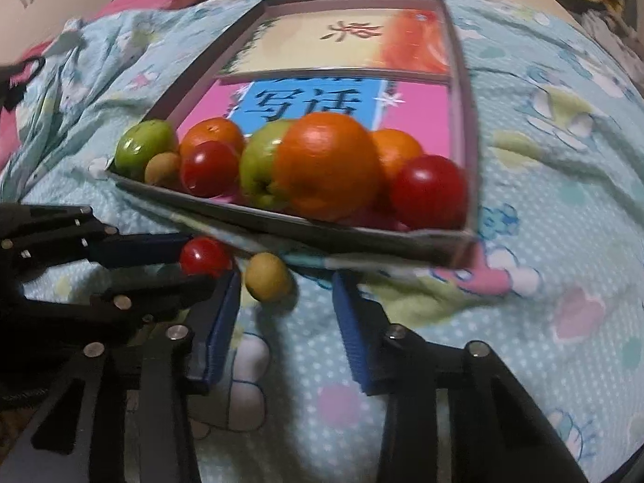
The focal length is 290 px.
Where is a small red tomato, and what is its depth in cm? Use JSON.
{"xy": [204, 256], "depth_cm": 13.7}
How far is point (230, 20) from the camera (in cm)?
35.5
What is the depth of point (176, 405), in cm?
5.1
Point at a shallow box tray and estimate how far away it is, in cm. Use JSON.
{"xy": [460, 111], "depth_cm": 14.0}
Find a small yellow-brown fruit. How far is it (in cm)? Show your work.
Position in the image: (268, 274)
Edge pixels: (253, 255), (280, 300)
Size in the image = sqrt((280 - 253)^2 + (300 - 255)^2) = 52 px
True size ≈ 2.4 cm
Depth = focal length * true size / size in the image = 290 * 2.4 / 52 = 13.4 cm
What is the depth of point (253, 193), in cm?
13.3
